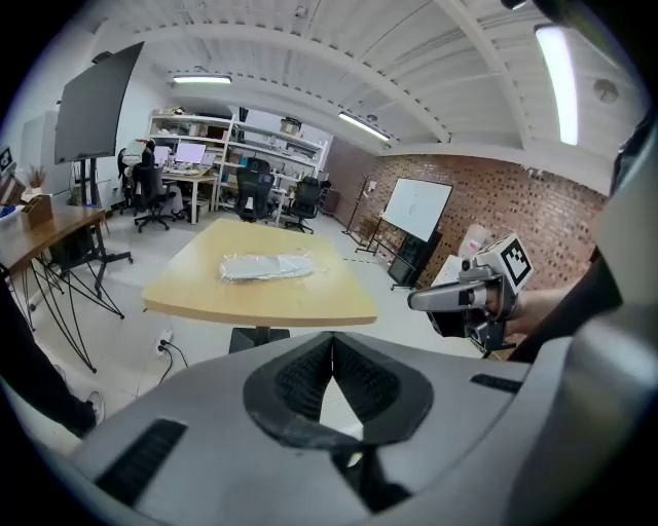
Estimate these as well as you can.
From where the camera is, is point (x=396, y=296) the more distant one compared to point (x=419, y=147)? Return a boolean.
False
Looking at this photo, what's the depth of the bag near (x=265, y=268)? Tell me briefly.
Somewhere near 0.40 m.
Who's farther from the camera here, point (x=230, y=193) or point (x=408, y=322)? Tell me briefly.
Point (x=230, y=193) is farther.
